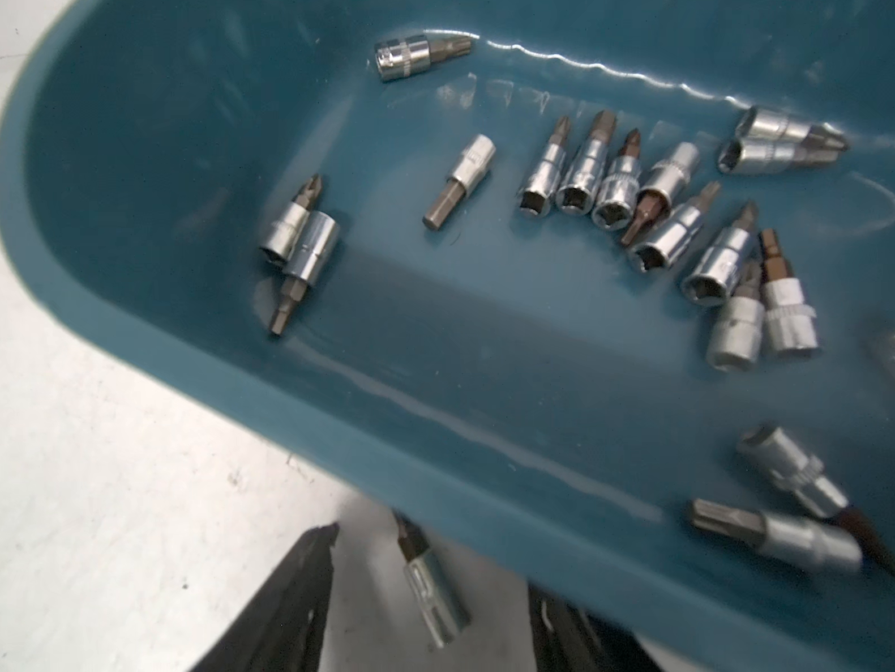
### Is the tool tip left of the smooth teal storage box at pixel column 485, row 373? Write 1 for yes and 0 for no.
1

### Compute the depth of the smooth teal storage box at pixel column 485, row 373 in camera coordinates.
112 millimeters

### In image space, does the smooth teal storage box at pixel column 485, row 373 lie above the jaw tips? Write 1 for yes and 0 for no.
1

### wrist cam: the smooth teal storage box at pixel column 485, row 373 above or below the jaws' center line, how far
28 millimeters up

